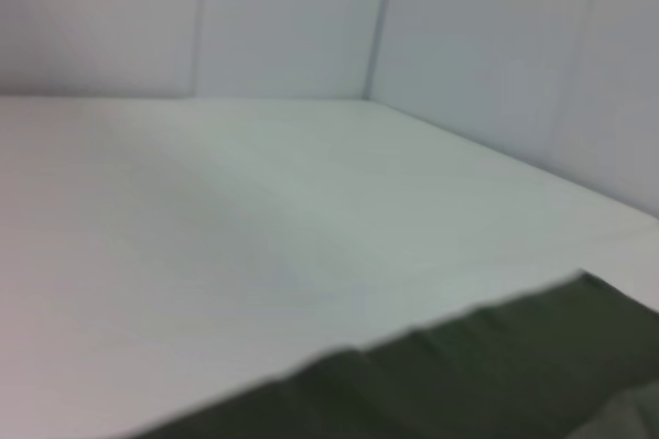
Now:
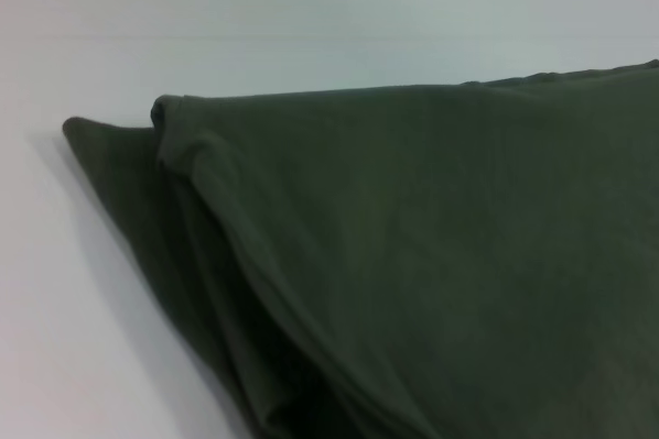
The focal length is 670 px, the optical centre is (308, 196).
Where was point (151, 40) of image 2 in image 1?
[118, 340]
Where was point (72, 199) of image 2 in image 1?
out of view
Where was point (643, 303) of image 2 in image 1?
out of view
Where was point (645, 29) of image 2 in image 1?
[567, 238]
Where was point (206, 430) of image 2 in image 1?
out of view
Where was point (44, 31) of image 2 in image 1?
[21, 353]
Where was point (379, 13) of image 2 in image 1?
[323, 271]
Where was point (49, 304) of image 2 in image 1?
out of view
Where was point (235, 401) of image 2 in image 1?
out of view
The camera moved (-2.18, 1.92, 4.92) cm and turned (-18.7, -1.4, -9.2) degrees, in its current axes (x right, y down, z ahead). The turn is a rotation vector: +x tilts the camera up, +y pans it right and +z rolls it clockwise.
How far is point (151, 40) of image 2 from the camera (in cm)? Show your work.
In image 1: (118, 340)
Lens distortion: small
Without the rotation = (118, 340) rotated by (18.7, 1.4, 9.2) degrees = (134, 89)
Parallax in y = 89 - 40 = 49 px
Pixels from centre = 89 - 196 = -107 px
Depth = (focal length * move down - pixels from centre * move ahead) / parallax = (670 * 1.92 - (-107) * 4.92) / 49 = (1286.4 - (-526.44)) / 49 = 1812.84 / 49 = 37.0 cm
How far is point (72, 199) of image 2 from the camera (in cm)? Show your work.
In image 1: out of view, so can't triangulate
Depth ≈ 26.2 cm
